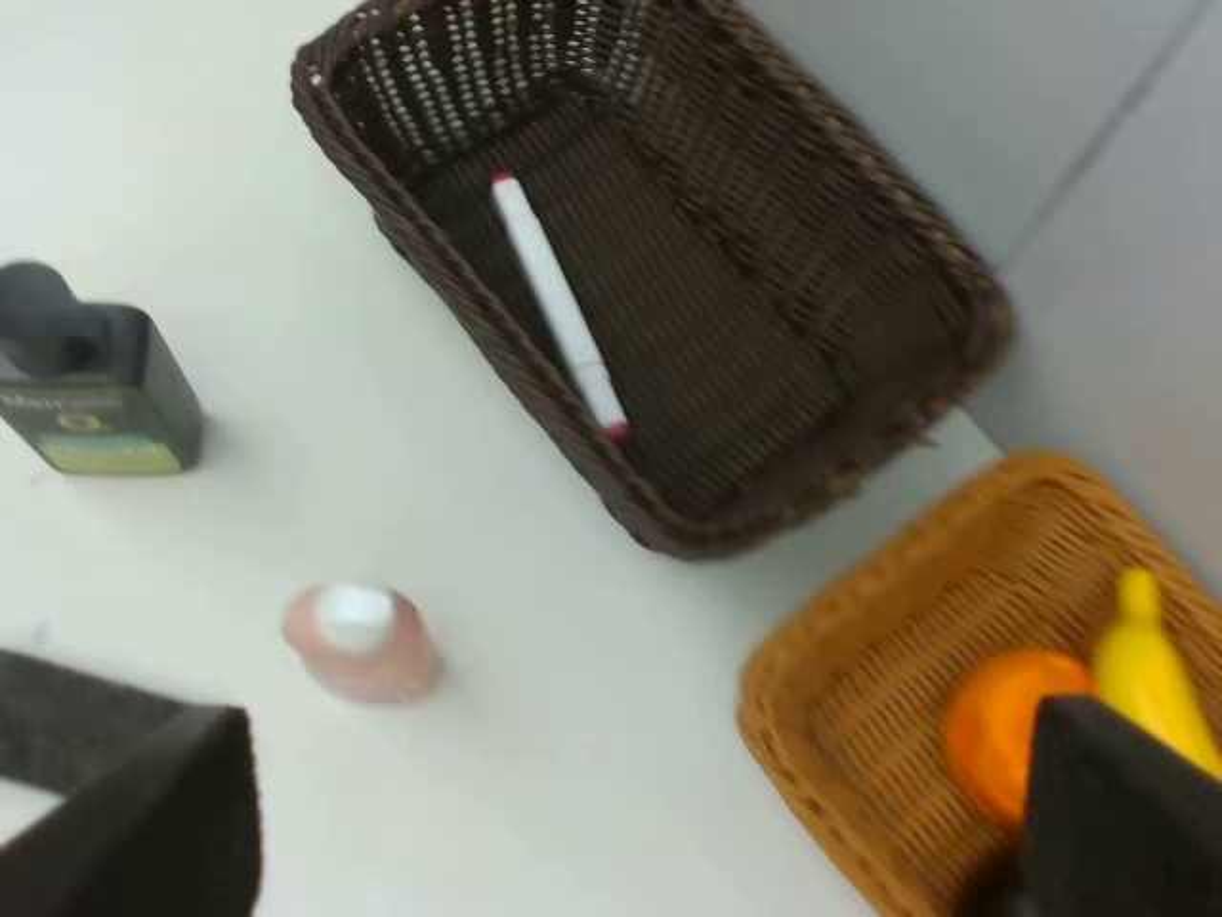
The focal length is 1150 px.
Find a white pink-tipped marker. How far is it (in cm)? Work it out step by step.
Position in the image: (556, 298)
Opposite edges: (497, 174), (618, 438)
Size in pixels = sqrt((618 - 497)^2 + (438 - 174)^2) = 290 px
True size: about 14.7 cm
Distance = focal length * true size / size in pixels = 1150 * 14.7 / 290 = 58.3 cm
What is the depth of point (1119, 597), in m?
0.48
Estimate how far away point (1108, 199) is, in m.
0.43
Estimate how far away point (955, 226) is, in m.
0.52
